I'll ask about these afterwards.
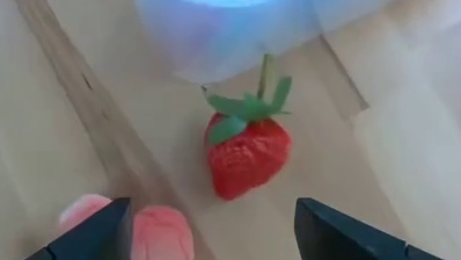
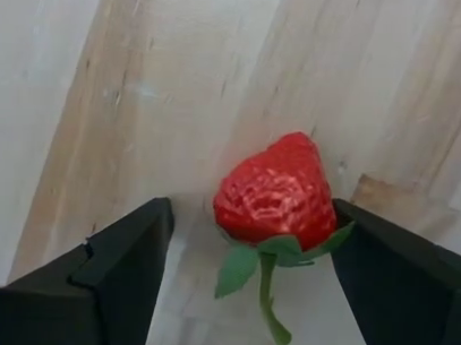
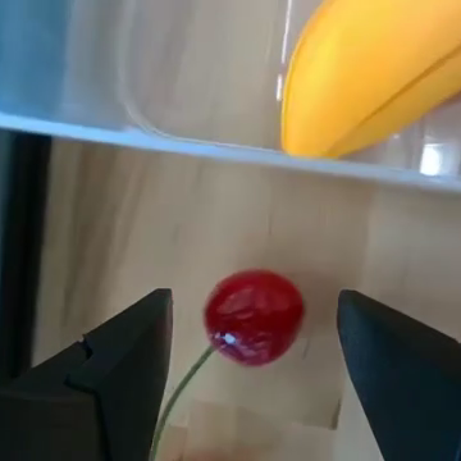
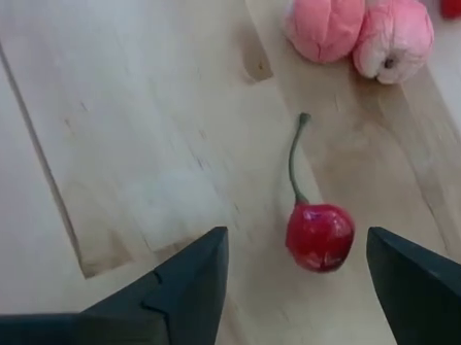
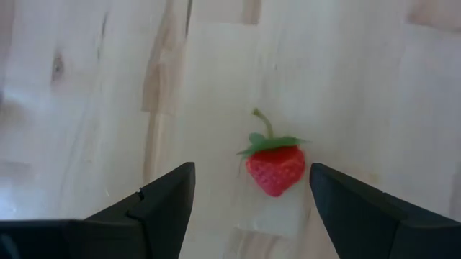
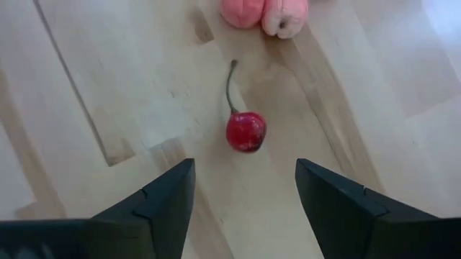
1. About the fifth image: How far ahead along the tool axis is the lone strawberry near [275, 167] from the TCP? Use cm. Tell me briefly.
Roughly 1.0 centimetres.
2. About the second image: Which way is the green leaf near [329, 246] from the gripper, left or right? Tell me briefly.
Right for the green leaf near [329, 246].
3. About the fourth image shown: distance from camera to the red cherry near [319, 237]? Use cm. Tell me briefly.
Looks like 10.1 centimetres.
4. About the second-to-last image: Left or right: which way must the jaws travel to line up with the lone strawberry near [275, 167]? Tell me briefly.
Right, judging by the image.
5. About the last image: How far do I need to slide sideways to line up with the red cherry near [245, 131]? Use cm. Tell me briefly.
Probably 0.3 centimetres left.
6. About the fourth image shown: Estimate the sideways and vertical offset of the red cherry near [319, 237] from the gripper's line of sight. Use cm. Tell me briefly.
Translate 0.3 centimetres right and 0.6 centimetres up.
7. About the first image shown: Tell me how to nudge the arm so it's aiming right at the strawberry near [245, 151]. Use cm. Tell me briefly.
Jog 0.8 centimetres right and 1.0 centimetres up.
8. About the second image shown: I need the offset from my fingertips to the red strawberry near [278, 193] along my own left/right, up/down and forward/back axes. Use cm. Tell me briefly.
Go 0.6 centimetres right, 1.4 centimetres up and 1.4 centimetres back.
